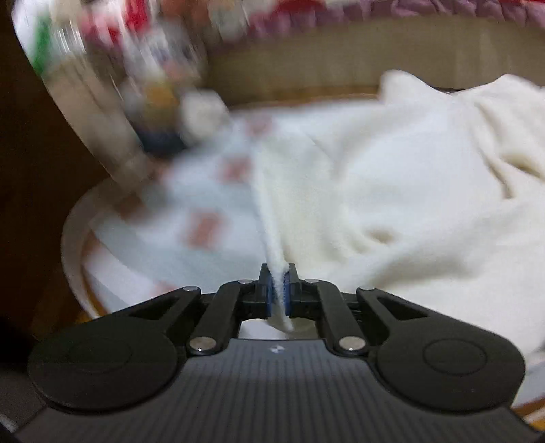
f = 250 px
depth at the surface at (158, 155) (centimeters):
57.7
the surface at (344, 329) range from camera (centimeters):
6.8
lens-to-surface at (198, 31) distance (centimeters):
47.2
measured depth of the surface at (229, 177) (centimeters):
45.3
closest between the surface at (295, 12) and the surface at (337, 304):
surface at (337, 304)
